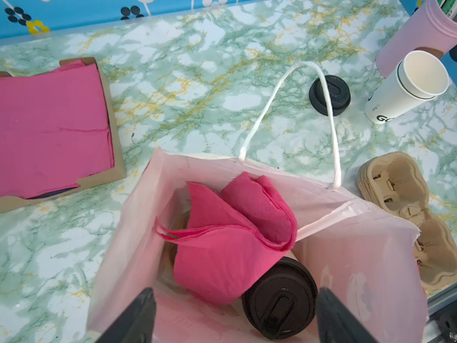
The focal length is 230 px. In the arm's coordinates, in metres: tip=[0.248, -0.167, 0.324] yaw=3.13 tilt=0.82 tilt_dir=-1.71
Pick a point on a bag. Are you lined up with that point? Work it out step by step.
Bag: at (363, 258)
Going straight down, the gripper lands at: (205, 267)
Error right in the image ≈ 0.144 m
Error up in the image ≈ 0.014 m
Image right, in the arm's axes = (cos(yaw), sin(yaw)) = (cos(3.13), sin(3.13)) = (-1.000, 0.012)
Image up, in the arm's axes = (-sin(yaw), cos(yaw)) = (-0.012, -1.000)
Move = error right * image right + error up * image up = 0.144 * (-1.000, 0.012) + 0.014 * (-0.012, -1.000) = (-0.144, -0.012) m
Target = tip + move = (0.248, -0.167) + (-0.144, -0.012) = (0.104, -0.179) m
Distance to move = sqrt((-0.144)^2 + (-0.012)^2) = 0.144 m
Lined up (within 0.02 m)? 0.144 >= 0.02, so no
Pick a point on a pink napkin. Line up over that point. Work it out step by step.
Pink napkin: at (229, 236)
Going straight down, the gripper lands at: (205, 267)
Error right in the image ≈ 0.013 m
Error up in the image ≈ 0.031 m
Image right, in the arm's axes = (cos(yaw), sin(yaw)) = (cos(3.13), sin(3.13)) = (-1.000, 0.012)
Image up, in the arm's axes = (-sin(yaw), cos(yaw)) = (-0.012, -1.000)
Move = error right * image right + error up * image up = 0.013 * (-1.000, 0.012) + 0.031 * (-0.012, -1.000) = (-0.013, -0.031) m
Target = tip + move = (0.248, -0.167) + (-0.013, -0.031) = (0.235, -0.198) m
Distance to move = sqrt((-0.013)^2 + (-0.031)^2) = 0.034 m
Lined up before the move (within 0.02 m)? 0.034 >= 0.02, so no
